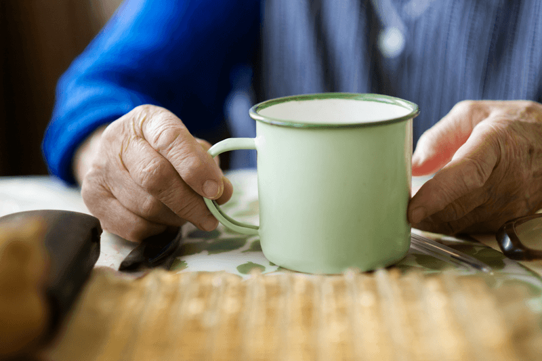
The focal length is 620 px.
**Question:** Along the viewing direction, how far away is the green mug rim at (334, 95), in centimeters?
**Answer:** 35.2

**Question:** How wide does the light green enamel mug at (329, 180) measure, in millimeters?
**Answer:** 88

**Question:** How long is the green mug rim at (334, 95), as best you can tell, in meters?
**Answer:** 0.090

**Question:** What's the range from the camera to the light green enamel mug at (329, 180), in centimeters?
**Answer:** 29.0

